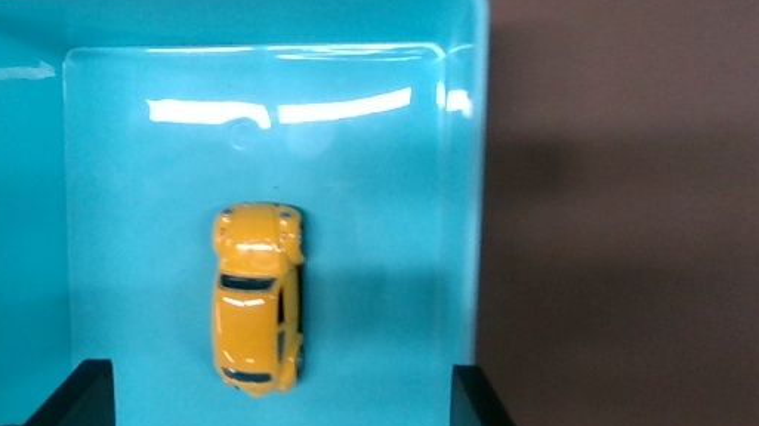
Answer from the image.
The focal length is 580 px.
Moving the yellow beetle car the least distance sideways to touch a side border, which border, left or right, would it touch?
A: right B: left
B
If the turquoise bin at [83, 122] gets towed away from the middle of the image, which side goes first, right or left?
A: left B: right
A
